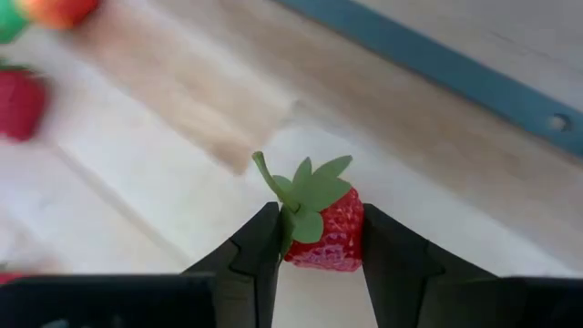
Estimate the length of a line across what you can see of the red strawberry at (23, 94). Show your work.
True span ≈ 3.6 cm
Opposite edges: (23, 68), (23, 140)
Span in the image = 140 - 68 = 72 px
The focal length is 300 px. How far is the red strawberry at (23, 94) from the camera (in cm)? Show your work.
Depth = focal length × true span / span in the image = 300 × 3.6 / 72 = 15.0 cm
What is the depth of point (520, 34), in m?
0.12
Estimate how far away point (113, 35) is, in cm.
15.6
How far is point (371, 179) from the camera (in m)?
0.12
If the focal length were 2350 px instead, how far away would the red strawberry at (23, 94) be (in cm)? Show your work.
Depth = focal length × true span / span in the image = 2350 × 3.6 / 72 = 117.5 cm
